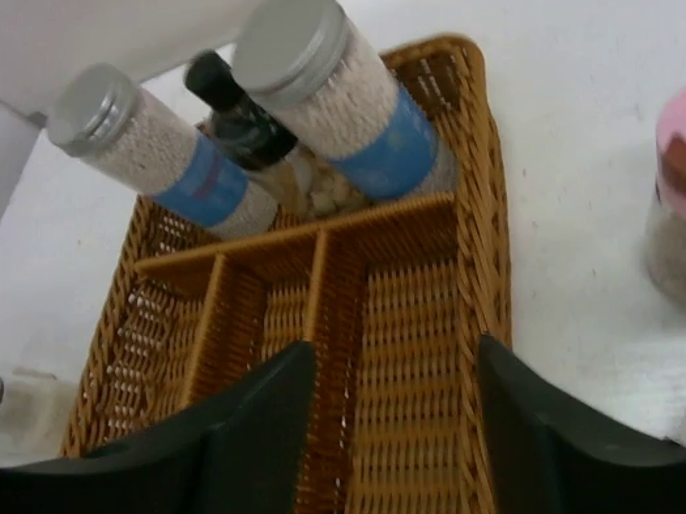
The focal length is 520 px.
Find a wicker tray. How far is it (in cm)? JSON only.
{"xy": [392, 288], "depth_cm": 33.5}
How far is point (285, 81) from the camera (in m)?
0.222
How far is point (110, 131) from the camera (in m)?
0.294
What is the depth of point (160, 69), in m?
0.668
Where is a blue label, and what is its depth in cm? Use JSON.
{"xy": [209, 190], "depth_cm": 35.5}
